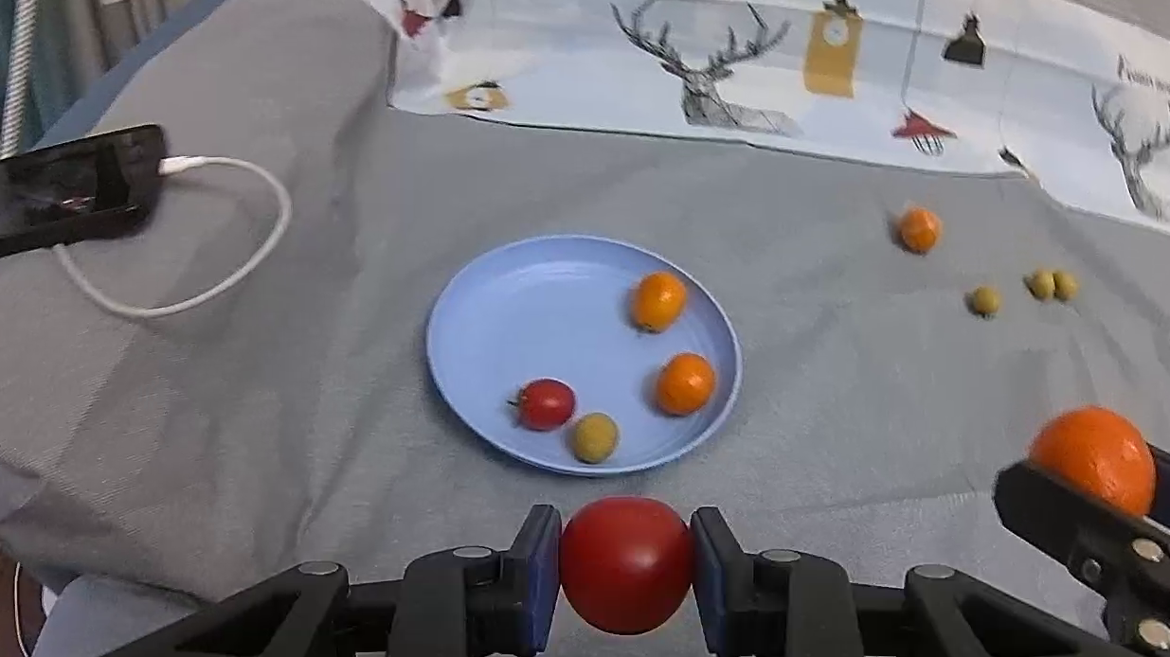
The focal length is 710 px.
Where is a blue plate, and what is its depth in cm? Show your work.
Pixel: (499, 346)
Edges: (428, 319), (738, 394)
Span in the image = sqrt((738 - 428)^2 + (394 - 319)^2) = 319 px
Actual span ≈ 19.9 cm
Distance from the camera = focal length * actual span / span in the image = 710 * 19.9 / 319 = 44.3 cm
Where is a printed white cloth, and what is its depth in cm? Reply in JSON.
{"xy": [840, 52], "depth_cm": 72.5}
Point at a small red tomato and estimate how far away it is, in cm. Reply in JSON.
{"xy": [547, 404], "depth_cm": 40.2}
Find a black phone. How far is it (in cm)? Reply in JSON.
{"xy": [35, 199], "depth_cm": 24.7}
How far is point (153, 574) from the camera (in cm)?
24.0
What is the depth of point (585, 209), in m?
0.563
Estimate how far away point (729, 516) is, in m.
0.396
